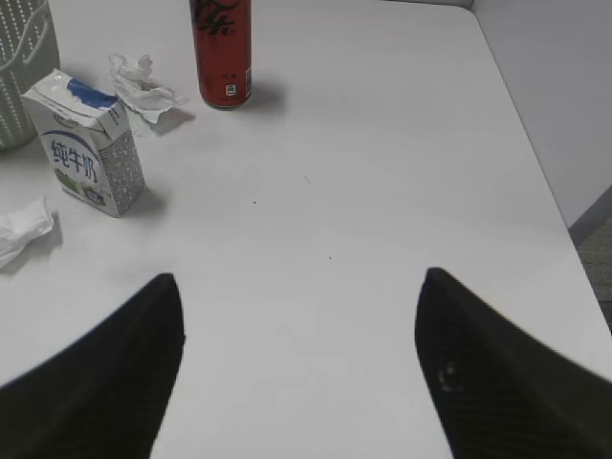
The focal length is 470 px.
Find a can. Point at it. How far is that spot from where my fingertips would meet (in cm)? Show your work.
Where the fingertips would meet: at (303, 310), depth: about 12.1 cm
Can: at (223, 50), depth: about 43.9 cm
Forward = object depth - fingertip depth = 43.9 - 12.1 = 31.8 cm
Right of the fingertips: about -7.8 cm
Down from the fingertips: about -17.6 cm
Total distance = sqrt(forward^2 + right^2 + down^2) = sqrt(31.8^2 + (-7.8)^2 + (-17.6)^2) = 37.2 cm
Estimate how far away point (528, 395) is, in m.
0.07
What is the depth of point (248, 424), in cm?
30.7
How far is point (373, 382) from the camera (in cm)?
33.0
